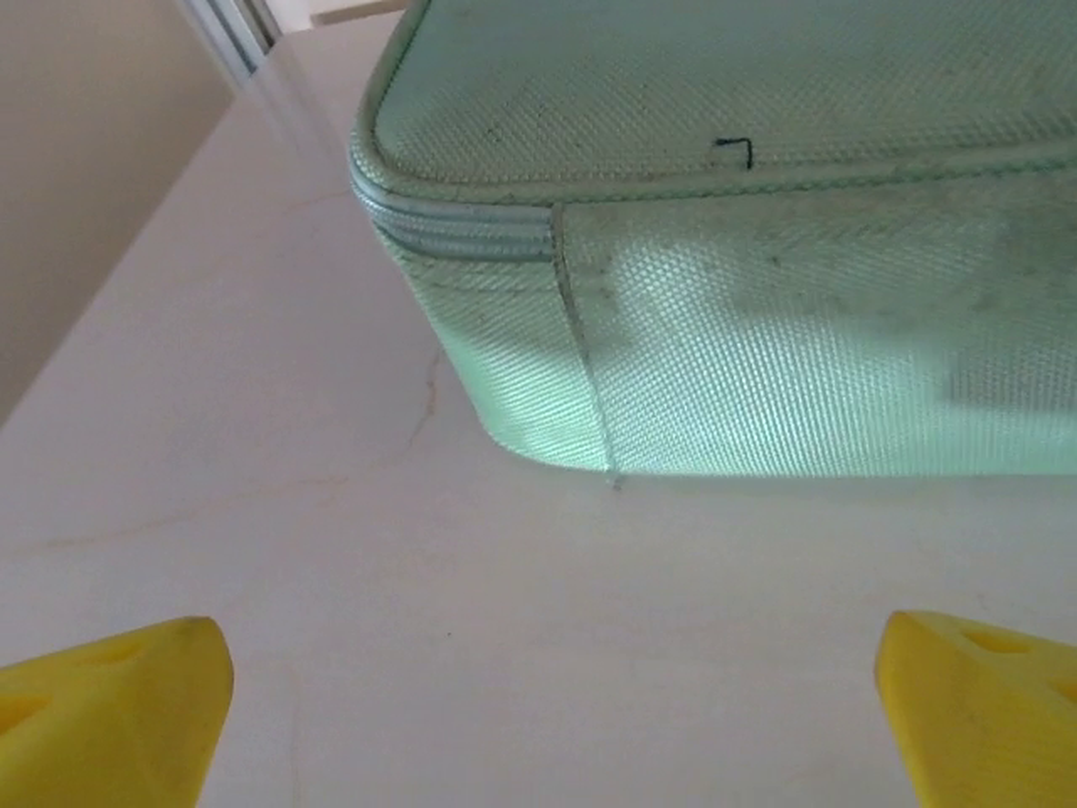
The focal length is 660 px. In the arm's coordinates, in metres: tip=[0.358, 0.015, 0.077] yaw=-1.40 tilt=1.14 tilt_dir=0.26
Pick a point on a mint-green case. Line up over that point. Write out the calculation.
Mint-green case: at (719, 236)
Going straight down, the gripper lands at: (611, 746)
Error right in the image ≈ 0.034 m
Error up in the image ≈ 0.058 m
Image right, in the arm's axes = (cos(yaw), sin(yaw)) = (cos(-1.40), sin(-1.40)) = (0.170, -0.985)
Image up, in the arm's axes = (-sin(yaw), cos(yaw)) = (0.985, 0.170)
Move = error right × image right + error up × image up = 0.034 × (0.170, -0.985) + 0.058 × (0.985, 0.170) = (0.063, -0.024) m
Target = tip + move = (0.358, 0.015) + (0.063, -0.024) = (0.421, -0.009) m
Length of the move = √(0.063² + (-0.024)²) = 0.067 m
Lined up before the move (within 0.02 m)? 0.067 ≥ 0.02, so no
